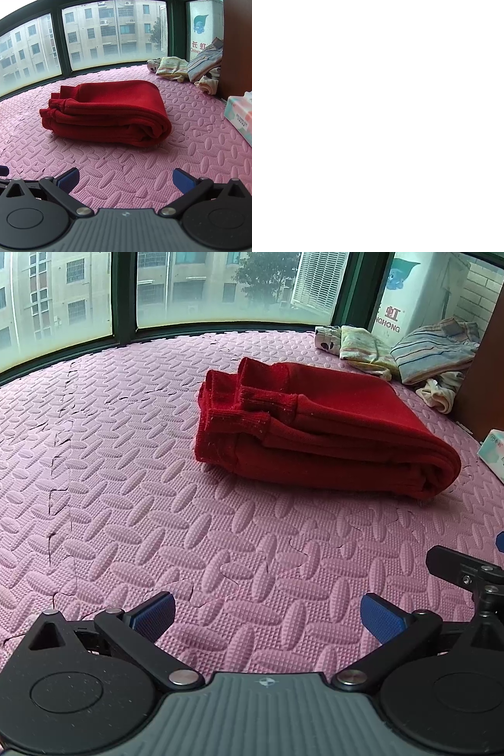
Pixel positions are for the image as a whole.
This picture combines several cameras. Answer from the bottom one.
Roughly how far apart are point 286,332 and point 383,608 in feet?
2.43

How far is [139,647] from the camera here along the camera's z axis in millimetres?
71

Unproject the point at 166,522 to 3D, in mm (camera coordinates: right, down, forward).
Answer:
(-66, 14, 216)

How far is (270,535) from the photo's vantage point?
0.709ft

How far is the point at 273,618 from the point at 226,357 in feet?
1.49

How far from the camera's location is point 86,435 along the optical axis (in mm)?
287

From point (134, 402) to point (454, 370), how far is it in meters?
0.56

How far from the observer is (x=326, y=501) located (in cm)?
24.7

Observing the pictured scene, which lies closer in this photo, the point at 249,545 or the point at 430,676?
the point at 430,676

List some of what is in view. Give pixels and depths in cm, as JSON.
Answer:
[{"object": "red garment", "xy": [324, 434], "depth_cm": 22.1}, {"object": "pink foam mat", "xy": [111, 484], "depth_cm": 23.9}]

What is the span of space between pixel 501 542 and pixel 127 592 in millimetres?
301

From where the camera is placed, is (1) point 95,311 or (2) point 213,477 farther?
(1) point 95,311

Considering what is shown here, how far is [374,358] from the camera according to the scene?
0.49 metres

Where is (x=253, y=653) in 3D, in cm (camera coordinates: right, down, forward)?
(0.0, 8.8, 15.5)

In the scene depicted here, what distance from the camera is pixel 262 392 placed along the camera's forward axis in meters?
0.21

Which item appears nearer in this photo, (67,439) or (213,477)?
(213,477)

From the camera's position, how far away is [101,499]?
0.741ft

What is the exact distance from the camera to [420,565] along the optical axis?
0.21 m
